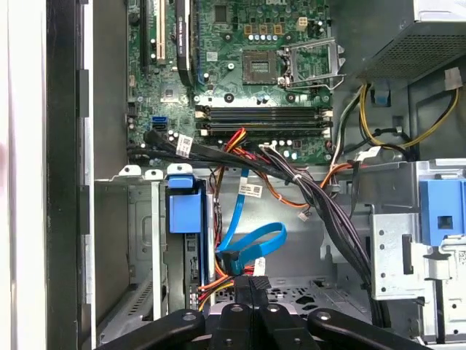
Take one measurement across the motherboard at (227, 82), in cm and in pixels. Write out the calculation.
True size ≈ 23.9 cm
Edge pixels: (128, 82), (330, 82)
Size in pixels = 330 − 128 = 202 px
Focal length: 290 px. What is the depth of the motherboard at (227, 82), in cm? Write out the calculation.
Distance from the camera = focal length × true size / size in pixels = 290 × 23.9 / 202 = 34.3 cm
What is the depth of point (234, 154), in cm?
27.3
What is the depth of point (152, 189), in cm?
20.2
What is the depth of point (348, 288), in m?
0.32
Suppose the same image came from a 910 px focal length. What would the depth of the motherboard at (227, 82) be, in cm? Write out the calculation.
Distance from the camera = focal length × true size / size in pixels = 910 × 23.9 / 202 = 107.7 cm
